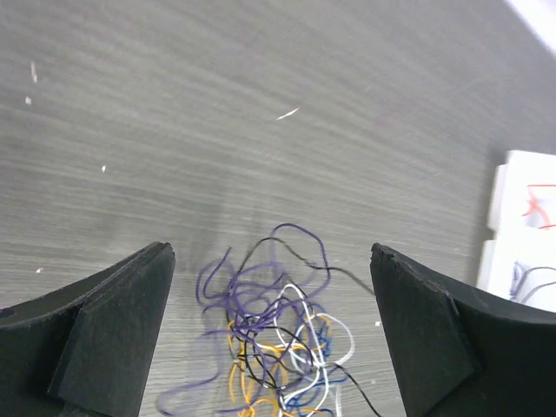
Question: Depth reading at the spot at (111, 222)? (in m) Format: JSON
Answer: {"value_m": 0.224}

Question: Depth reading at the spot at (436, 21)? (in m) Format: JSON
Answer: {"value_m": 0.433}

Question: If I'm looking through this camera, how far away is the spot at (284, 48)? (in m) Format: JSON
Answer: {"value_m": 0.302}

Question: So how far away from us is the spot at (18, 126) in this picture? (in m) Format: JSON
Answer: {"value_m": 0.197}

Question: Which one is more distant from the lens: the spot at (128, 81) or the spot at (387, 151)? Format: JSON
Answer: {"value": "spot at (387, 151)"}

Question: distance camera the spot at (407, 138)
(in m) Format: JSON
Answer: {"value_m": 0.397}

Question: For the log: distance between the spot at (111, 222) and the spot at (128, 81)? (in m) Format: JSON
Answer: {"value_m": 0.097}

